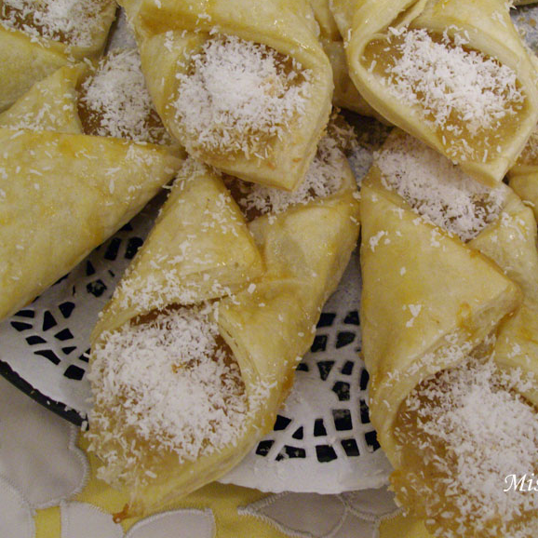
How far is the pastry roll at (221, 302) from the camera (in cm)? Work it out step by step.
Opposite edges: (327, 136), (149, 513)
Real size: about 12.4 cm
Size in the image = sqrt((327 - 149)^2 + (513 - 136)^2) = 417 px
Focal length: about 770 px
Depth = focal length * real size / size in the image = 770 * 12.4 / 417 = 22.9 cm
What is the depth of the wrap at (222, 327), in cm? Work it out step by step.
Opposite edges: (331, 135), (151, 513)
Real size: about 12.5 cm
Size in the image = sqrt((331 - 151)^2 + (513 - 135)^2) = 419 px
Depth = focal length * real size / size in the image = 770 * 12.5 / 419 = 23.0 cm
